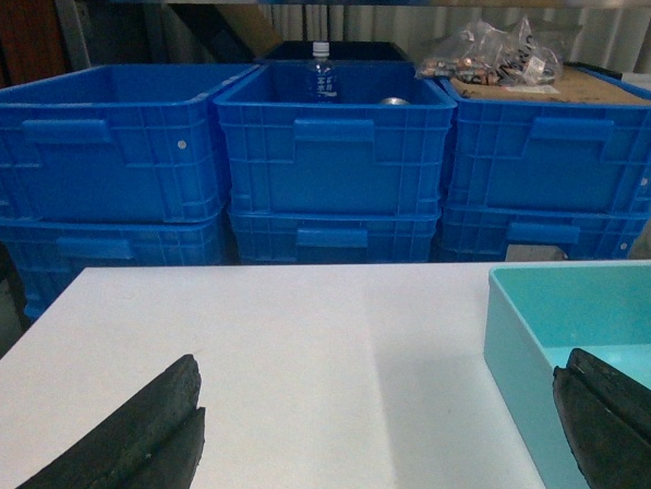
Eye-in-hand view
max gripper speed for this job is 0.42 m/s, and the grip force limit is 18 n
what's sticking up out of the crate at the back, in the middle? a bottle with a white cap
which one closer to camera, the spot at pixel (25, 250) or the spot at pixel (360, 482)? The spot at pixel (360, 482) sits closer.
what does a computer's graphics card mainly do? it handles drawing images and video for the screen.
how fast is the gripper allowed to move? 0.42 m/s
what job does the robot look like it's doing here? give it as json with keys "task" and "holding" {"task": "unclear, the gripper is open over an empty work surface", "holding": null}
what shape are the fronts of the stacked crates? roughly rectangular
